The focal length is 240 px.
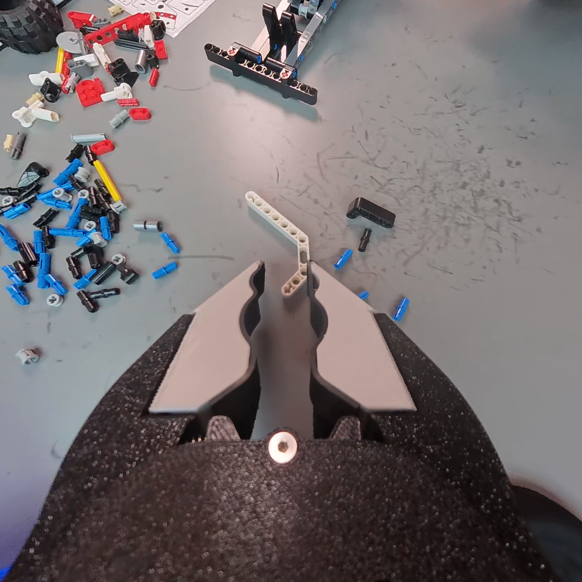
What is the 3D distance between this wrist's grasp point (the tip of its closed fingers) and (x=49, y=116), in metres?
0.226

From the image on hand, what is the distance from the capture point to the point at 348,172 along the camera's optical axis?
18.1 cm

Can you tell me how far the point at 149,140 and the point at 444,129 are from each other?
229mm

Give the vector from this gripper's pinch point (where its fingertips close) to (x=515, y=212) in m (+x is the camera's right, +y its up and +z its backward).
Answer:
(0.157, 0.041, -0.019)

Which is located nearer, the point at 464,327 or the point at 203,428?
the point at 203,428

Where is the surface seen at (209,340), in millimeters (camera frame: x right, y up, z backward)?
(-28, -17, -83)

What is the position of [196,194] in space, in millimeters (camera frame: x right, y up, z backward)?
(-69, 70, -178)

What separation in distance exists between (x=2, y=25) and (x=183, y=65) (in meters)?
0.135

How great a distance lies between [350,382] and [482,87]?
27.0 cm

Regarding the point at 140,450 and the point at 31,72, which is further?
the point at 31,72

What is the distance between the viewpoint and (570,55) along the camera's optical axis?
0.206 meters

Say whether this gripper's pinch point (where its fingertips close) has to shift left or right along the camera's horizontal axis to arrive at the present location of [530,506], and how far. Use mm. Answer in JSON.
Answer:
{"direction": "right", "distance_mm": 115}

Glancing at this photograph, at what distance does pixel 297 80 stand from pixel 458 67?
13.6 centimetres

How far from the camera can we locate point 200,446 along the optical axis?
0.169ft

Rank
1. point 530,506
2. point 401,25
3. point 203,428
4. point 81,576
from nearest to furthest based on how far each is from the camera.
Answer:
point 81,576 → point 203,428 → point 530,506 → point 401,25

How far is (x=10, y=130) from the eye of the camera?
19.3 centimetres

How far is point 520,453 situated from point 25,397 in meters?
0.285

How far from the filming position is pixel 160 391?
67mm

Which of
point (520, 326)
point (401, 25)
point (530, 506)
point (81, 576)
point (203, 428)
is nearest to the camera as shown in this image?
point (81, 576)

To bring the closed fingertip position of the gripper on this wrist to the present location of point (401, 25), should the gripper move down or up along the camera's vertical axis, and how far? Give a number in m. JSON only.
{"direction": "up", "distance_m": 0.222}

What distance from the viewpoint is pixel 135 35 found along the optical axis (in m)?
0.210

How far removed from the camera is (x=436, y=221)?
17.1 centimetres

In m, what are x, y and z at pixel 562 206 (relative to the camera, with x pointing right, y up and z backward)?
(0.191, 0.060, -0.172)

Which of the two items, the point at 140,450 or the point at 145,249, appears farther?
the point at 145,249

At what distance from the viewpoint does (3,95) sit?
0.202 meters

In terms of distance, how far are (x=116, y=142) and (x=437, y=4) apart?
30.9 cm

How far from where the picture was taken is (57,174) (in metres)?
0.183
